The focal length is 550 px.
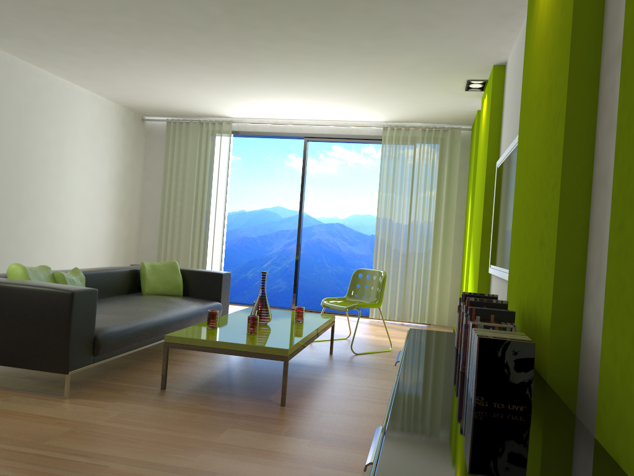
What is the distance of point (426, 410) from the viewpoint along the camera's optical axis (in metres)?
1.47

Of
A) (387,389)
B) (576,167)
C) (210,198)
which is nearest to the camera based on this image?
(576,167)

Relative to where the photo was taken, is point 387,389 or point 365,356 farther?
point 365,356

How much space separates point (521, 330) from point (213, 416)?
1694 millimetres

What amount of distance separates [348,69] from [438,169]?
2440mm

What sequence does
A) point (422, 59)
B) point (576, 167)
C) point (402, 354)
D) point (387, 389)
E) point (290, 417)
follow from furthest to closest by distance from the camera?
point (422, 59) → point (387, 389) → point (290, 417) → point (402, 354) → point (576, 167)

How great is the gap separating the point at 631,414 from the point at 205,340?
2.66 meters

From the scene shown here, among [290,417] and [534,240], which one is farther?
[290,417]

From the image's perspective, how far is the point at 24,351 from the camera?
10.4ft

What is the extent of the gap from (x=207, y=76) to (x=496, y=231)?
337 cm

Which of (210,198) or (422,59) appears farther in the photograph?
(210,198)

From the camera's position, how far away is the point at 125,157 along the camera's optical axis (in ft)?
25.1

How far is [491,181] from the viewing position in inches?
187

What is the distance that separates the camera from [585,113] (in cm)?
190

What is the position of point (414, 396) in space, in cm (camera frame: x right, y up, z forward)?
(28, -46, 160)

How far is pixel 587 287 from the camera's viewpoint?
6.12 feet

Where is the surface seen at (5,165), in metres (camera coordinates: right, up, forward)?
(-3.13, 0.72, 5.52)

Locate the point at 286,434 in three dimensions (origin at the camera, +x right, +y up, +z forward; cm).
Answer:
(-16, -101, 284)

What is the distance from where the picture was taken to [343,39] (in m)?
4.41

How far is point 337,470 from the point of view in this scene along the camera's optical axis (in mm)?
2442

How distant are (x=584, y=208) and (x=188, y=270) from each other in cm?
422

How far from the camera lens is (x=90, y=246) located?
700 cm

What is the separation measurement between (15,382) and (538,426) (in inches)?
125
